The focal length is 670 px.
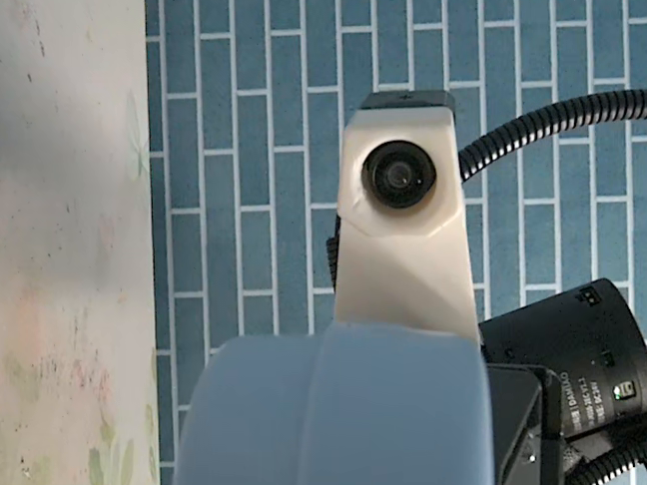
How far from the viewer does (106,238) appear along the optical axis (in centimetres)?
56.1

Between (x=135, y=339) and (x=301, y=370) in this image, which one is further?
(x=135, y=339)

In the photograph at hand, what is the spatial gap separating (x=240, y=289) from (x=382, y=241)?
606 millimetres

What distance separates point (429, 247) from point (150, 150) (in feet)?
2.129

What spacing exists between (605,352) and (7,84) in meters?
0.347

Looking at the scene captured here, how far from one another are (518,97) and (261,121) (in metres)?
0.289

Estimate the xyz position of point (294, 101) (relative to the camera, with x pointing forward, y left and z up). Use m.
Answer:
(0.765, 0.035, 0.144)

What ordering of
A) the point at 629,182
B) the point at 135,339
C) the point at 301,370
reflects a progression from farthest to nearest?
the point at 629,182 > the point at 135,339 > the point at 301,370

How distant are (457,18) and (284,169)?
248 mm

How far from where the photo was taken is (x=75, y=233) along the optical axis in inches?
19.46

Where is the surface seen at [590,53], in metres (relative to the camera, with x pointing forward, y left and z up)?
(0.758, -0.294, 0.191)

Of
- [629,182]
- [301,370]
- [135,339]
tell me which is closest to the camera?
[301,370]

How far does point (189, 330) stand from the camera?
76.4cm

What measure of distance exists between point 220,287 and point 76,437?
30.3cm

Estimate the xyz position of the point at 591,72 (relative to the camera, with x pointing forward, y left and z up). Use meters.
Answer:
(0.758, -0.295, 0.172)

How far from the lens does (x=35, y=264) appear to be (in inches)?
16.66

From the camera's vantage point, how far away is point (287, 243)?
763 millimetres

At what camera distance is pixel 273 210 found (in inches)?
30.08

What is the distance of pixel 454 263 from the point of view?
0.170m

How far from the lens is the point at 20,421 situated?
0.390 m

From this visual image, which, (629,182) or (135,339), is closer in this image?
(135,339)

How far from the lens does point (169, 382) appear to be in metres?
0.763
